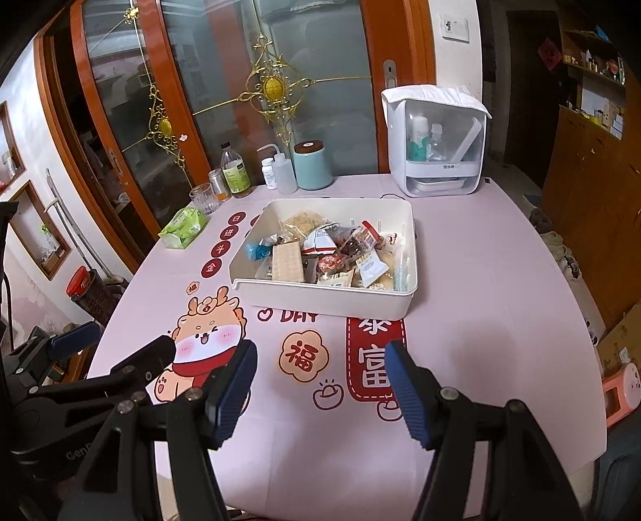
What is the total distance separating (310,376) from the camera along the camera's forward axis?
0.337 meters

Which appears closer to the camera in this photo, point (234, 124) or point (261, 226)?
point (261, 226)

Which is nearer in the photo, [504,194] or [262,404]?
[262,404]

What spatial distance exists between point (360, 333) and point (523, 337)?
0.956ft

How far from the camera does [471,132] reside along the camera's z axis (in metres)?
0.485

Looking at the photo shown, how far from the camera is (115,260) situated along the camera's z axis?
1161mm

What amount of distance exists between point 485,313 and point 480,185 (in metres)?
0.489

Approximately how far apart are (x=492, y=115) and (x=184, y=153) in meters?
3.178

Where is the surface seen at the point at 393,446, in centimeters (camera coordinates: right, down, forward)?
(9.5, 23.5, 24.4)

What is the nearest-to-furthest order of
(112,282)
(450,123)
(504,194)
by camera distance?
(450,123) < (504,194) < (112,282)

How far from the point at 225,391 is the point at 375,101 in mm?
773

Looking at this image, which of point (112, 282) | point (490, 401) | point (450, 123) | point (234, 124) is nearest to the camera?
point (490, 401)

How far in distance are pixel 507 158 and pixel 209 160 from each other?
3.304 metres

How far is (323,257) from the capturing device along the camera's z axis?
0.435 m

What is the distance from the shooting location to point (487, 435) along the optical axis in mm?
58

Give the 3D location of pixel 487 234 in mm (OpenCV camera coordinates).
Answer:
(390, -69, 491)

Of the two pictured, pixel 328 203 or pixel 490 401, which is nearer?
pixel 490 401

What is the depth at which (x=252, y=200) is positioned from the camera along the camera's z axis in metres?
0.746

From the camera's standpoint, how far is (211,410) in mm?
69

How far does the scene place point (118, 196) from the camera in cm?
107.3

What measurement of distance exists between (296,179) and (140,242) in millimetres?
1132

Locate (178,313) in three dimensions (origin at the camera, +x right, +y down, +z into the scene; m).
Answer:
(-0.303, 0.108, 0.464)

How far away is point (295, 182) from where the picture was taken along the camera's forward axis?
0.732 m
